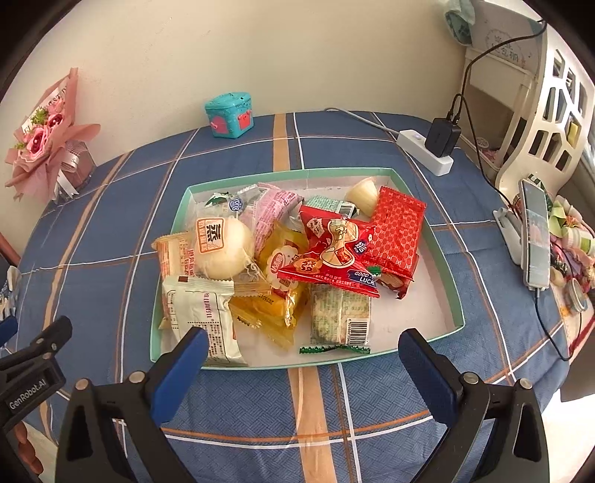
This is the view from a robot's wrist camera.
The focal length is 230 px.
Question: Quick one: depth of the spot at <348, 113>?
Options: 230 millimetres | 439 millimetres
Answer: 439 millimetres

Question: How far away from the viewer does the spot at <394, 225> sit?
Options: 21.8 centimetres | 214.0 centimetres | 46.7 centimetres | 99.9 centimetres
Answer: 21.8 centimetres

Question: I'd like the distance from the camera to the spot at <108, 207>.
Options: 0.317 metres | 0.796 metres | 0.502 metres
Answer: 0.317 metres

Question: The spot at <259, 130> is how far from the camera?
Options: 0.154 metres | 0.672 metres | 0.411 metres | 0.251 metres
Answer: 0.411 metres

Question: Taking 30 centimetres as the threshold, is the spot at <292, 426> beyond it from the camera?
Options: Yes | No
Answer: No

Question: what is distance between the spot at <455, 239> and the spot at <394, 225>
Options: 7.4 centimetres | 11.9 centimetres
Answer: 11.9 centimetres

